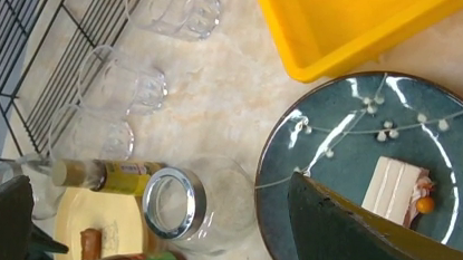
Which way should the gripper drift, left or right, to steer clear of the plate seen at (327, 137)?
left

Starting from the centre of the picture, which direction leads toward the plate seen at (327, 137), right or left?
right

